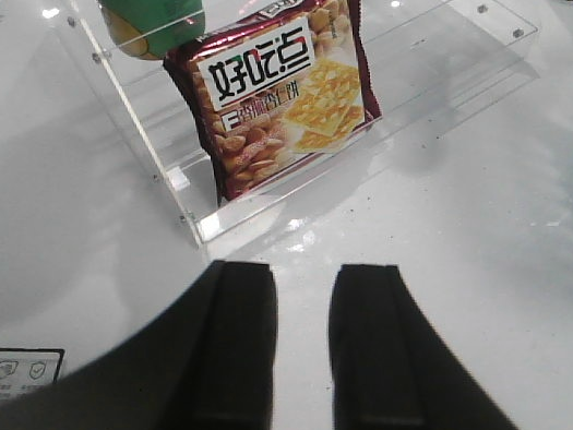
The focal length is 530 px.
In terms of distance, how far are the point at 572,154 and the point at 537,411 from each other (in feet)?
0.684

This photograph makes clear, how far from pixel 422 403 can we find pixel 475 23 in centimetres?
51.8

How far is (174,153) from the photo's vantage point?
447 mm

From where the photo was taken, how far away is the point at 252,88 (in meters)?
0.347

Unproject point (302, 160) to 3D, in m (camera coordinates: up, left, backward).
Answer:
(0.041, -0.012, -0.406)

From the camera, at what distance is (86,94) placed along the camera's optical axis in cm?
48.9

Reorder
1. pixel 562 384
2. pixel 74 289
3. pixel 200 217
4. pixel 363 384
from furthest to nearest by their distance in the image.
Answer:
pixel 200 217 > pixel 74 289 > pixel 562 384 > pixel 363 384

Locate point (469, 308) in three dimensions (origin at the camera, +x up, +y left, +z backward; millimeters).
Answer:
(-62, -123, -361)

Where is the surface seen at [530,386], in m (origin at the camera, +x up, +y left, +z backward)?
(-0.105, -0.149, -0.332)

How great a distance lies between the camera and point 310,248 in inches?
15.41

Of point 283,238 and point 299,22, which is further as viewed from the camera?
point 283,238

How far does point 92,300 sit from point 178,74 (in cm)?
16.7

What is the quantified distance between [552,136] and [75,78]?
426mm

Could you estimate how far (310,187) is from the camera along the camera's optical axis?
1.377 feet

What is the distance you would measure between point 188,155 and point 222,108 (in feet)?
0.360

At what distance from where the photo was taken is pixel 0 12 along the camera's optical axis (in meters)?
0.558

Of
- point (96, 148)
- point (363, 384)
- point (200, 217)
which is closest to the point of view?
point (363, 384)

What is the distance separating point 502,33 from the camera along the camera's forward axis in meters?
0.504

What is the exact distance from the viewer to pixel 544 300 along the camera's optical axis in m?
0.361

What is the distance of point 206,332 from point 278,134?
0.301 metres

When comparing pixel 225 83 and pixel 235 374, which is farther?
pixel 225 83

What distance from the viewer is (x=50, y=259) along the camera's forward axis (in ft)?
1.307
